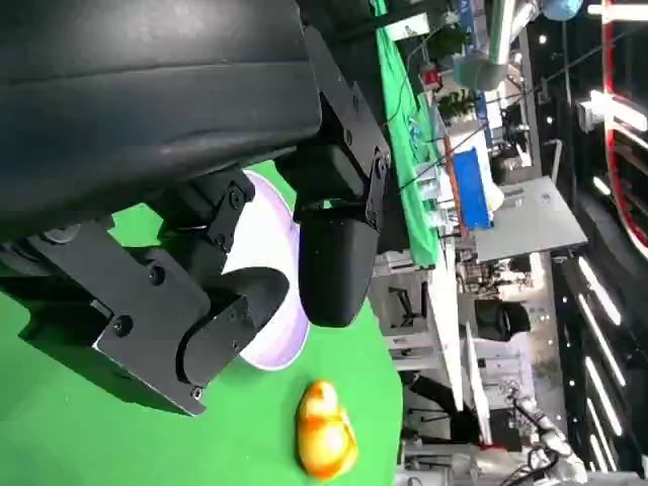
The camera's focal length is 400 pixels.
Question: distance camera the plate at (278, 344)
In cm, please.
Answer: Depth: 40 centimetres.

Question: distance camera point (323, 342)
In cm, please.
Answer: Depth: 53 centimetres.

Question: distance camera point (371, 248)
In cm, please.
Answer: Depth: 14 centimetres.

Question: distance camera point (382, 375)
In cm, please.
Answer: Depth: 75 centimetres.

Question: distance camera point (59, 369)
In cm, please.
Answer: Depth: 21 centimetres.

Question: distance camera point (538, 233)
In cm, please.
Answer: Depth: 137 centimetres.

